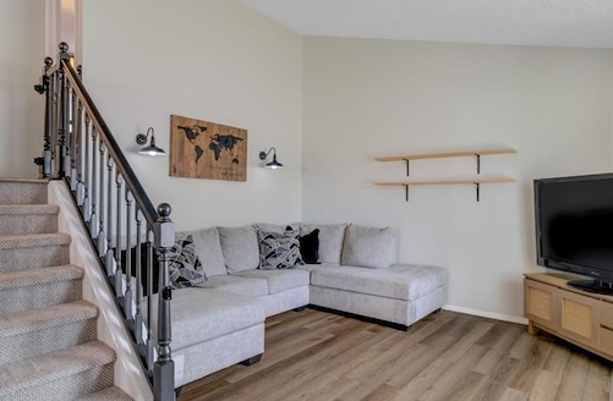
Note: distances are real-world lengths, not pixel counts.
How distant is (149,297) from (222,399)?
831 millimetres

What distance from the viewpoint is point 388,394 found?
7.64 ft

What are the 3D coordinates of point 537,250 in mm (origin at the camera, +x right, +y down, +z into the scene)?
(2143, 464, 3584)

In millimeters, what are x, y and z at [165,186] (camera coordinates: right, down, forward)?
(-1390, -137, 3629)

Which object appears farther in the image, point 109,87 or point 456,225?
point 456,225

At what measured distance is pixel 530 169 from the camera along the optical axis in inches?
149

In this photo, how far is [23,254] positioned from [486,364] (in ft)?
10.4

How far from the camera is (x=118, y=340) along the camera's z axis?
1.86 m

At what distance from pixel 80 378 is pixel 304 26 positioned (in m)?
4.50

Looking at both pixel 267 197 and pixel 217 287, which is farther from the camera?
pixel 267 197

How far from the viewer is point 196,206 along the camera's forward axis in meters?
3.92

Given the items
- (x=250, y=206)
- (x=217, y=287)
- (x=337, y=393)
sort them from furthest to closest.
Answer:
(x=250, y=206) → (x=217, y=287) → (x=337, y=393)

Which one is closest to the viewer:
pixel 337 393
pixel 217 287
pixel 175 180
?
pixel 337 393

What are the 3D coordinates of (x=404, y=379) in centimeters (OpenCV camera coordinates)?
(65, 121, 253)

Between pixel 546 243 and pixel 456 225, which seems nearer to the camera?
pixel 546 243

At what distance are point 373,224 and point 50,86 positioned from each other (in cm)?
357

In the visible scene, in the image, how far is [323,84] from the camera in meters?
5.17

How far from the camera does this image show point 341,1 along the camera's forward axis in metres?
3.74

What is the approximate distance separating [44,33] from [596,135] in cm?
542

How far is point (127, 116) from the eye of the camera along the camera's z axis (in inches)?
130

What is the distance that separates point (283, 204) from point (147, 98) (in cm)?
221

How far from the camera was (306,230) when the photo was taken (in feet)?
15.8

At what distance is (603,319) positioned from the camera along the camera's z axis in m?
2.77
